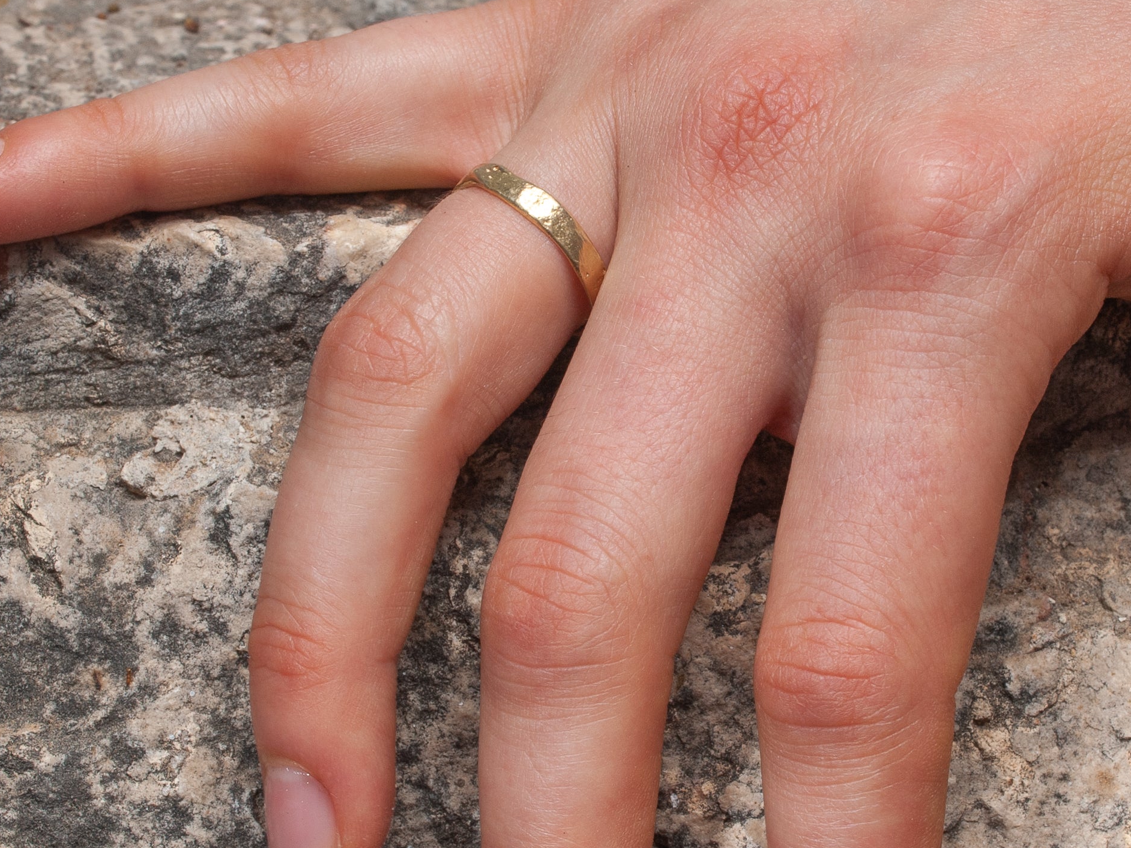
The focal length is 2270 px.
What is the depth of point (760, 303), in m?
0.222
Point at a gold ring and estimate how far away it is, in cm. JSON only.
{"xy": [544, 219], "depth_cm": 23.2}
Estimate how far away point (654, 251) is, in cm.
22.6
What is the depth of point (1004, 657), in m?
0.238
